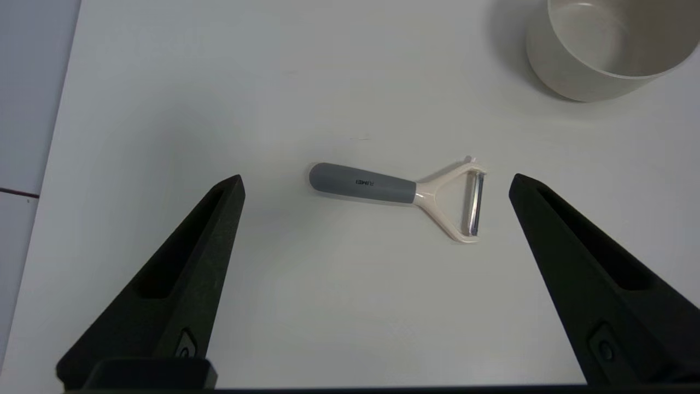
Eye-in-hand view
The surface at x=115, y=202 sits 11.8 inches from the camera.
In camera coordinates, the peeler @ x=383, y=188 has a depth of 10.9 inches.
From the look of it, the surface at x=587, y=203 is 11.5 inches from the camera.
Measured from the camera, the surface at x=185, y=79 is 12.6 inches away.
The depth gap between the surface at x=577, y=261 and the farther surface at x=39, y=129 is 8.7 inches.
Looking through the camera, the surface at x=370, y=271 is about 11.3 inches away.
